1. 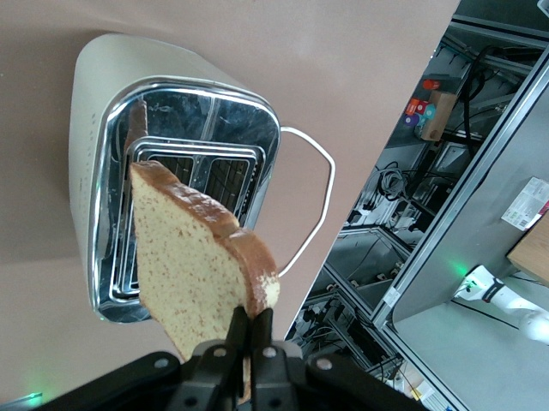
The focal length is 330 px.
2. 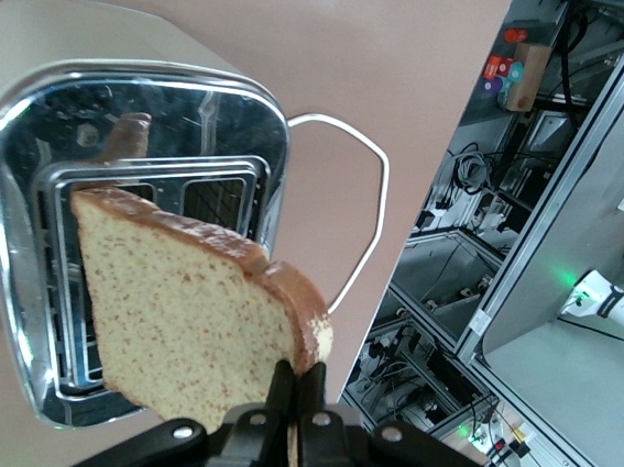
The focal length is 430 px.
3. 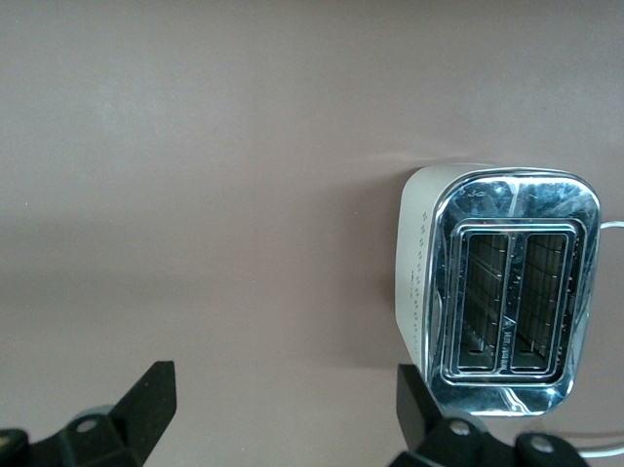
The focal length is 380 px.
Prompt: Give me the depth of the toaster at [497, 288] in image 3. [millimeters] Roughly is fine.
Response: 358 millimeters

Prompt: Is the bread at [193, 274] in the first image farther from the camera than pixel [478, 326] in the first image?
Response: no

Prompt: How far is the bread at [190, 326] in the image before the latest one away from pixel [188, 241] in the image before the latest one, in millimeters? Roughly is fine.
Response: 39 millimeters

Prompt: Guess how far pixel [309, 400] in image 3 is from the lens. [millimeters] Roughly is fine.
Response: 581 millimeters

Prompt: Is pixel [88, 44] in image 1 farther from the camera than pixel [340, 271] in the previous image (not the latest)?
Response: no

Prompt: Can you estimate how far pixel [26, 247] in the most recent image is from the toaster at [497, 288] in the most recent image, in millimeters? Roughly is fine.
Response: 620 millimeters

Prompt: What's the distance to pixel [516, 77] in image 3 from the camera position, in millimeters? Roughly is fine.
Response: 474 millimeters

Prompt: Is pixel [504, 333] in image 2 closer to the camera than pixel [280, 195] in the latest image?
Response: no

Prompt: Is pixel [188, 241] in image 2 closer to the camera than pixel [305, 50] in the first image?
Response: yes

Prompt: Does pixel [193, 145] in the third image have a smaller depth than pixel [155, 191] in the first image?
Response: no

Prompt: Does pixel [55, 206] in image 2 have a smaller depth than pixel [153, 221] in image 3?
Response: yes

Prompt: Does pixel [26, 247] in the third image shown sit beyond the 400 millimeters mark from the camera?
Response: yes

